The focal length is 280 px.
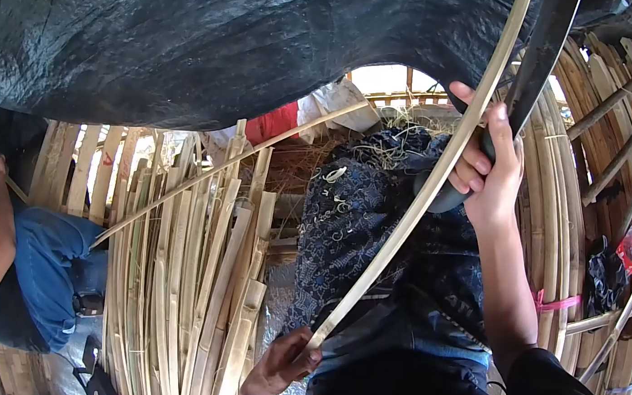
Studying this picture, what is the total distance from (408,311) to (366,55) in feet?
2.143

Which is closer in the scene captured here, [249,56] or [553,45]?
[553,45]

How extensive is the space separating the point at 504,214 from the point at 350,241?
0.983 feet

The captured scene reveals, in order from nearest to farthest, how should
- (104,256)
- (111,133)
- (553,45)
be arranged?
(553,45), (104,256), (111,133)

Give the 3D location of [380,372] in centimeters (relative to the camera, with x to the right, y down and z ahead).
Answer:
(10.0, 28.2, 37.3)

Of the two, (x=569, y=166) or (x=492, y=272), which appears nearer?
(x=492, y=272)

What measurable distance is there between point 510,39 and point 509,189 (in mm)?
154

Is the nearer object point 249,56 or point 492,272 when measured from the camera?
point 492,272

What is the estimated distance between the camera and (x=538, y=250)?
0.417 metres

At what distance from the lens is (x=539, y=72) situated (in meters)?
0.180

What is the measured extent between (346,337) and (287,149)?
3.001 ft

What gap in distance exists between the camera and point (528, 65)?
0.191 meters

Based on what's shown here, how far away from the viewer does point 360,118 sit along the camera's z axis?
107.2cm

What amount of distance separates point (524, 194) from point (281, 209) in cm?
87.3

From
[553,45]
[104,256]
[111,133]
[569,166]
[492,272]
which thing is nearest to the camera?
[553,45]

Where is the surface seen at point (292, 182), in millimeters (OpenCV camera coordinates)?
(-95, -62, 1125)

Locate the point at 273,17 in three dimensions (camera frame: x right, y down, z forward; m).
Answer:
(-0.085, -0.342, 0.446)

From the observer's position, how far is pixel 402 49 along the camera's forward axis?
2.220 ft

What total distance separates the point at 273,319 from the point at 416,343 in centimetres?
32.5

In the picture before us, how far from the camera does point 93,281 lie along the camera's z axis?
0.673 meters

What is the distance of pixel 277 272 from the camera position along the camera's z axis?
0.615 metres

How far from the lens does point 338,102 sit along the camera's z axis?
99.6 cm

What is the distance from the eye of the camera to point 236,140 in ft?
2.159
